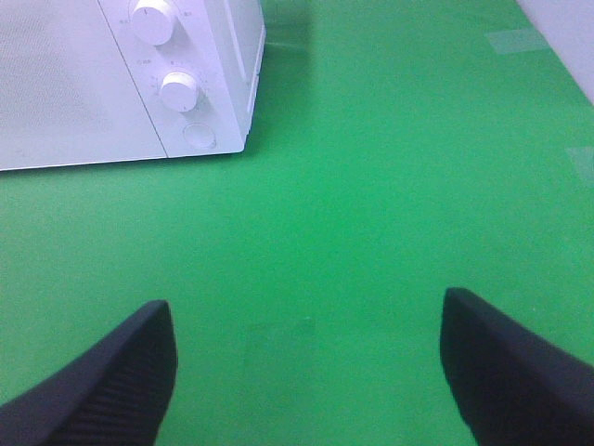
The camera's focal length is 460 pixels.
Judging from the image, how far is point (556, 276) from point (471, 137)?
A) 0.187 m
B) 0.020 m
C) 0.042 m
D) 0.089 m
A) 0.187 m
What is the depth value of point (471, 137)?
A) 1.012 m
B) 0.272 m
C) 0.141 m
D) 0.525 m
D) 0.525 m
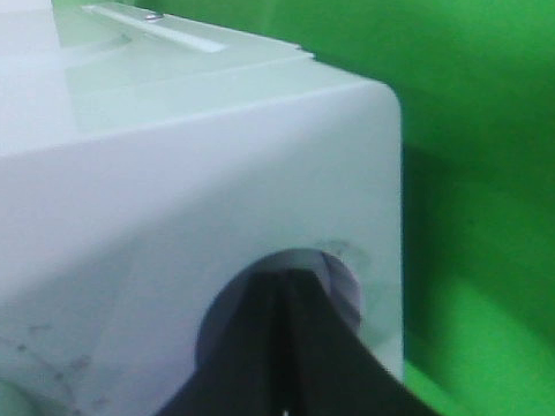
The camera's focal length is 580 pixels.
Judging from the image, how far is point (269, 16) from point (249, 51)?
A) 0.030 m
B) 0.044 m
B) 0.044 m
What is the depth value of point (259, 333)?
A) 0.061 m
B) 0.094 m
B) 0.094 m
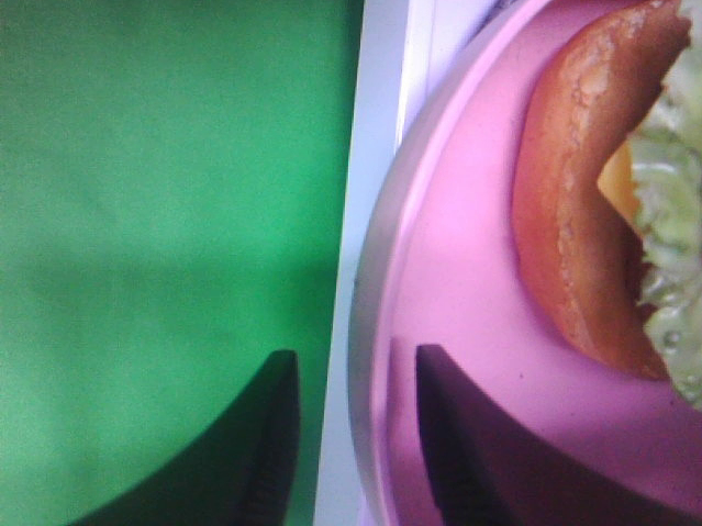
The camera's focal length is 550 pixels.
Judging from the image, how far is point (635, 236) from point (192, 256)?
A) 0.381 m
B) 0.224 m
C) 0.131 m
C) 0.131 m
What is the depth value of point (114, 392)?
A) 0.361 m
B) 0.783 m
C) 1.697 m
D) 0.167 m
D) 0.167 m
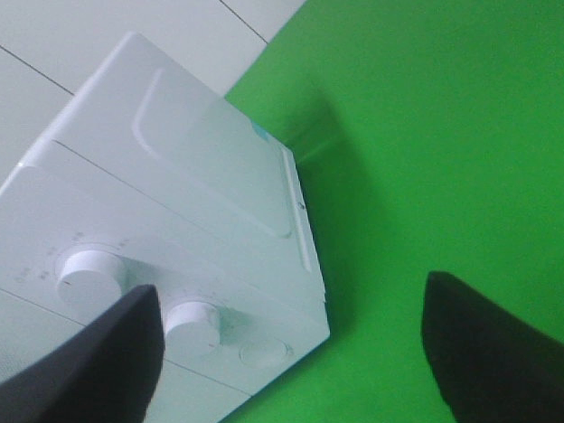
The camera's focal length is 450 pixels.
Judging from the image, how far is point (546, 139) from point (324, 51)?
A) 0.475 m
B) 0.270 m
A) 0.475 m
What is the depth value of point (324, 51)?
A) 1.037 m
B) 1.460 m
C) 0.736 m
C) 0.736 m
